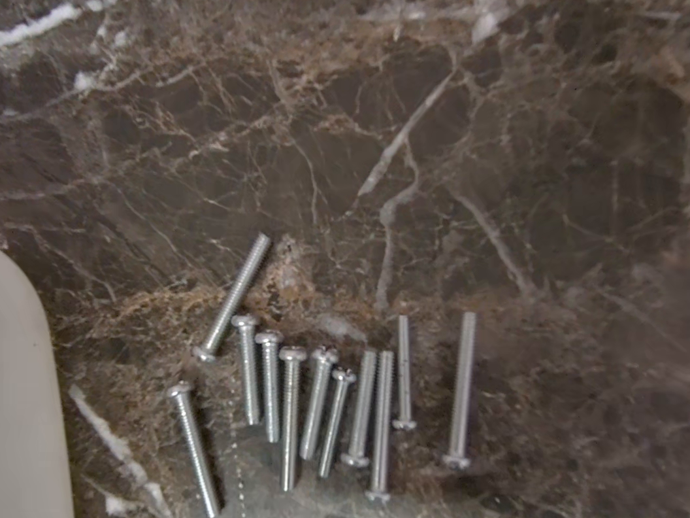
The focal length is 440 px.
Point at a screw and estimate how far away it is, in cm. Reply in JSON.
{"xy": [207, 349], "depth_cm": 14.3}
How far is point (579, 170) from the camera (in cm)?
13.2
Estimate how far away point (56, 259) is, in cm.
16.0
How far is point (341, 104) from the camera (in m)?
0.144
